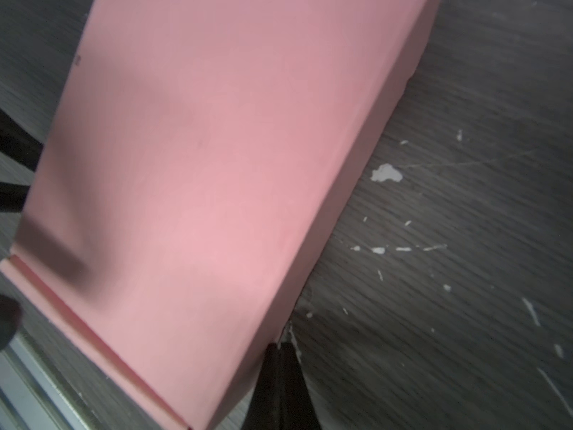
The picture puts the surface at (327, 333) at a depth of 10.2 centimeters.
A string stretched from the surface at (186, 128) to the surface at (327, 333) would measure 9.2 centimeters.
Looking through the camera, the surface at (180, 101) is about 7.8 centimeters away.
The surface at (258, 207) lies at roughly 7.1 centimeters from the camera.
The straight-line distance between the surface at (481, 55) and the surface at (180, 101) is 10.7 centimeters.
